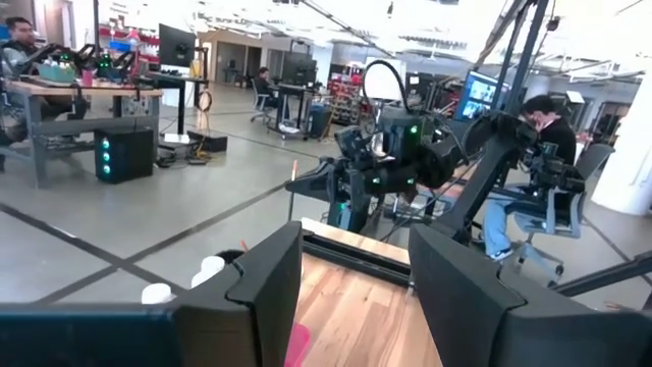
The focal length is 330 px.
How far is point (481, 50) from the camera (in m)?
4.942
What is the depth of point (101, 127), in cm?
313.1
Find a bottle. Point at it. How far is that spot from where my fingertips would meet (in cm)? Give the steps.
Where the fingertips would meet: at (358, 243), depth ≈ 11.0 cm
Bottle: at (157, 292), depth ≈ 35.3 cm
Forward = object depth - fingertip depth = 35.3 - 11.0 = 24.3 cm
Right of the fingertips ≈ -19.4 cm
Down from the fingertips ≈ 9.5 cm
Straight-line distance = sqrt(forward^2 + right^2 + down^2) = sqrt(24.3^2 + (-19.4)^2 + 9.5^2) = 32.5 cm
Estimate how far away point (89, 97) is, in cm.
319.8
